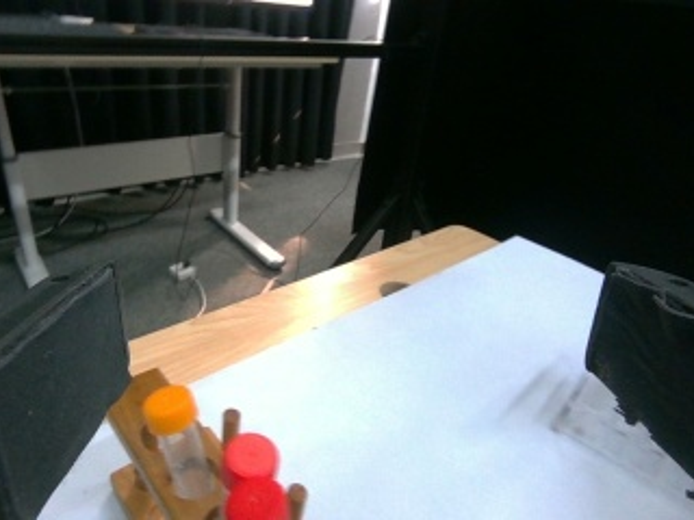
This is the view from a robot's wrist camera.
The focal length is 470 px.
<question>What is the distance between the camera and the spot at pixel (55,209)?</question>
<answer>6.0 feet</answer>
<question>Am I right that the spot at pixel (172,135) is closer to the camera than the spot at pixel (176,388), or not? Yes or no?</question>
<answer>No</answer>
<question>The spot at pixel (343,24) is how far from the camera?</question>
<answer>7.9 feet</answer>
